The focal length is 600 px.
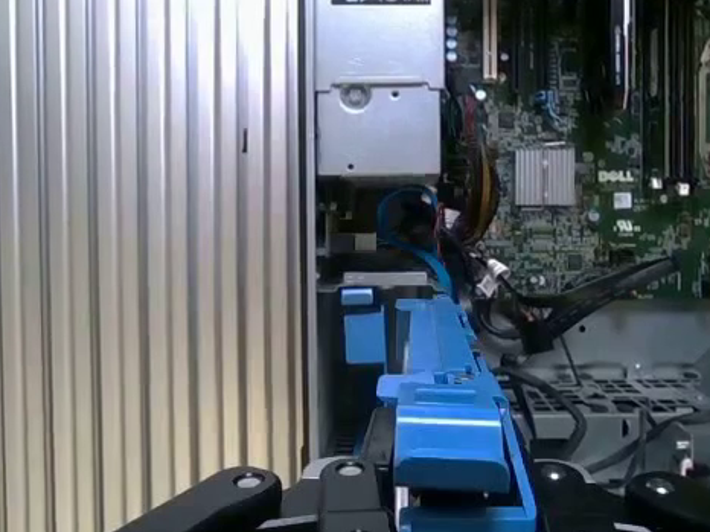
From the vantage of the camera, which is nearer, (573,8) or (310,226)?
(310,226)

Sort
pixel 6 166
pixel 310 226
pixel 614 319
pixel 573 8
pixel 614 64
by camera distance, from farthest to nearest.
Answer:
pixel 6 166 > pixel 614 319 > pixel 573 8 > pixel 614 64 > pixel 310 226

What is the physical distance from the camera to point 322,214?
0.330 metres

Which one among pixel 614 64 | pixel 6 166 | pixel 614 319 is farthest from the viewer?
pixel 6 166

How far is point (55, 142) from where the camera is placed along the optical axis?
1.588 feet

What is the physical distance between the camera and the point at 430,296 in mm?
320

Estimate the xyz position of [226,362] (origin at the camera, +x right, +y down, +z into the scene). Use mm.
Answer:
(-102, 76, 489)

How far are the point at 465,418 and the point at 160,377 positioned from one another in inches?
16.45

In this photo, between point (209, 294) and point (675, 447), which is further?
point (209, 294)

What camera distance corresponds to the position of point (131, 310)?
19.25 inches

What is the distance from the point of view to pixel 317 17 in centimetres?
29.9

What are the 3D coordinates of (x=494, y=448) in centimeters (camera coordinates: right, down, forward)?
(2.6, 3.3, 11.0)

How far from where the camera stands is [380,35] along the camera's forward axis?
298 mm

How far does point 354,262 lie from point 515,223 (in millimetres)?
154

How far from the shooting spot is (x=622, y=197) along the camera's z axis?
43.5 cm

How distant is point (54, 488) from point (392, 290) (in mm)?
364

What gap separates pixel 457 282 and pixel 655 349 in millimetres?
204

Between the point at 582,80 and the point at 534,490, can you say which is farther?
the point at 582,80

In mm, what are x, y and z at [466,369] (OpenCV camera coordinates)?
(29, 27, 156)

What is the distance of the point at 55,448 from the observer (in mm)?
501

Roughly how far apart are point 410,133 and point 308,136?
51 millimetres

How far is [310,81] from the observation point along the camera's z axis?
30.0 cm

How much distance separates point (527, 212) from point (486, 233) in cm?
3.4
